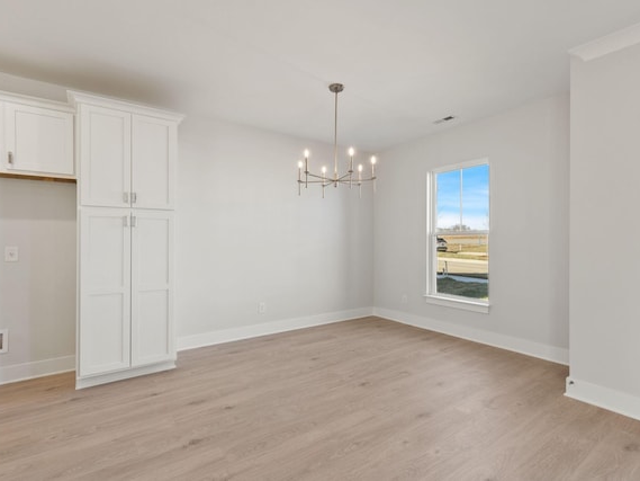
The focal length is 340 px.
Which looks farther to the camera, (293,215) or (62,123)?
(293,215)

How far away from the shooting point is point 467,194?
4.46 meters

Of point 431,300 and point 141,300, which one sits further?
point 431,300

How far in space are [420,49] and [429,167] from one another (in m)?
2.31

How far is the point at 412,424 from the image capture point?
7.61 feet

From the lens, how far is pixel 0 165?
287cm

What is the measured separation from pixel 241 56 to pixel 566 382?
12.7 ft

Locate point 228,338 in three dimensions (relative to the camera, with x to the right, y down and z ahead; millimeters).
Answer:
(-1146, 1236, 4300)

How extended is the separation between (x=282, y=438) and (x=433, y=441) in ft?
3.14

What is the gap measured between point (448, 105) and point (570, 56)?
3.92 ft

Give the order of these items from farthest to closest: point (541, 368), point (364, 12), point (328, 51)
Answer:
point (541, 368) → point (328, 51) → point (364, 12)

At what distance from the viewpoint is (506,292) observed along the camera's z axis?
3.91 meters

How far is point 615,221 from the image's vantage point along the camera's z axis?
2.53 m

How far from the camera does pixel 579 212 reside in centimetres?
272

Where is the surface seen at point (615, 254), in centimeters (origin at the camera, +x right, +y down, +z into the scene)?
(226, 10, 253)

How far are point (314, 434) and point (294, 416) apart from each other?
28 centimetres

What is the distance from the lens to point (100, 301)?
302 cm

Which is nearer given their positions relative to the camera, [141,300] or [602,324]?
[602,324]

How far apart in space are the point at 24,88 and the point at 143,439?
326 centimetres

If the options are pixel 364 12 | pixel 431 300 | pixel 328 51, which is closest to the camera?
pixel 364 12

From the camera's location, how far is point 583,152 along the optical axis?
8.88 feet

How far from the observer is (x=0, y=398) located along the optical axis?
279cm

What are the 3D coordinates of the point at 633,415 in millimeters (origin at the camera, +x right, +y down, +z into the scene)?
(2264, 1257, 2389)
